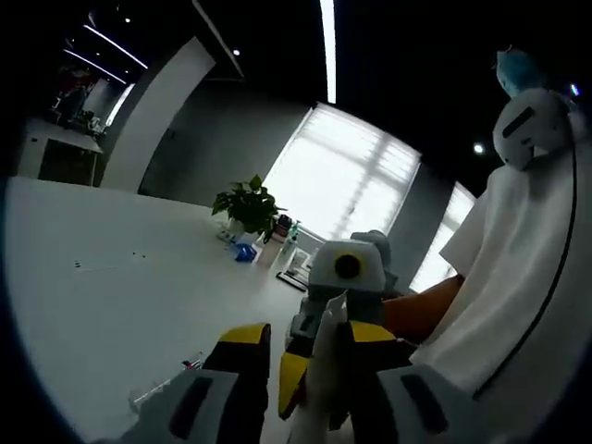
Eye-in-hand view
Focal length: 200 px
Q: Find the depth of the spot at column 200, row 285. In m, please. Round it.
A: I'd estimate 0.49 m.
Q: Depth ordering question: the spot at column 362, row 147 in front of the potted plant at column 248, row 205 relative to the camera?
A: no
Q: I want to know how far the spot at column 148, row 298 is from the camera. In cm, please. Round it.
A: It's roughly 31 cm from the lens.
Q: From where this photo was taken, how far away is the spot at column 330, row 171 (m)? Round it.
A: It's roughly 2.41 m from the lens.
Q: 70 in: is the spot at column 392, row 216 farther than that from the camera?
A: yes
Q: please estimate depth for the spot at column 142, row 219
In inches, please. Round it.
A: Roughly 23 in.
